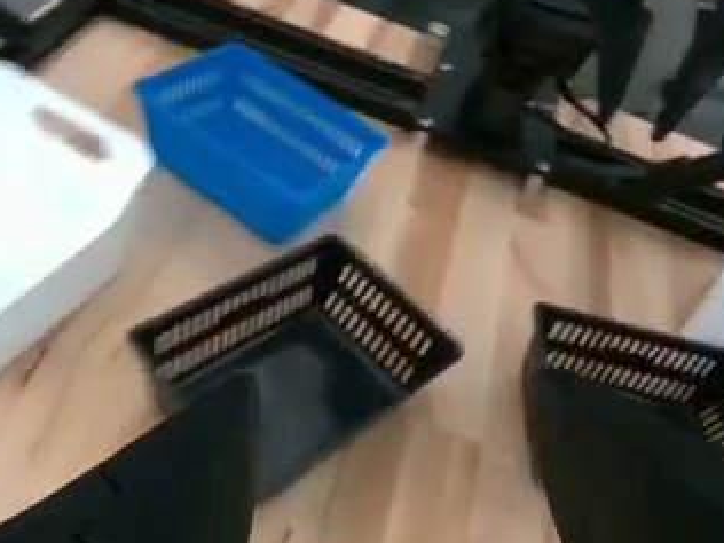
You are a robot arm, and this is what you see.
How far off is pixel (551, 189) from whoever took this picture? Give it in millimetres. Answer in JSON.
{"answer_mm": 674}
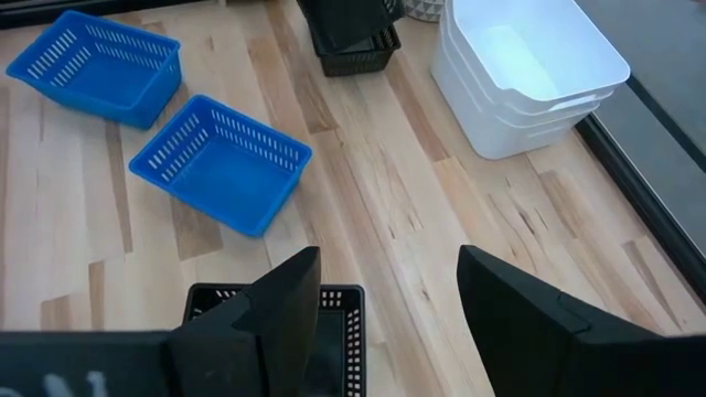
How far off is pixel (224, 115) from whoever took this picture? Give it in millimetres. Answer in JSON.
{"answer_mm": 411}
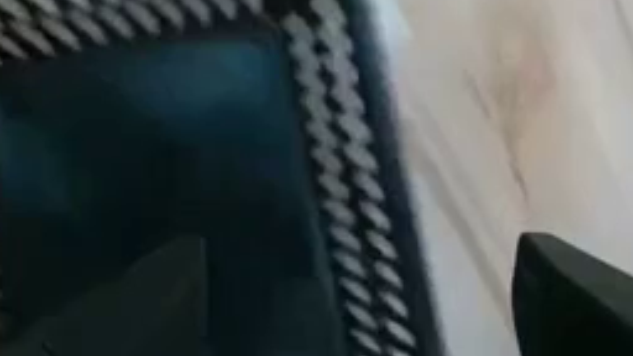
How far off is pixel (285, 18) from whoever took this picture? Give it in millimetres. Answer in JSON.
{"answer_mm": 212}
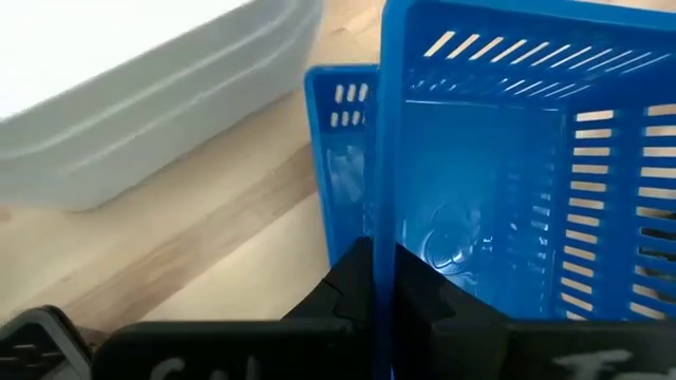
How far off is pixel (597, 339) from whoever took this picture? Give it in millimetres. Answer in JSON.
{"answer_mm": 35}
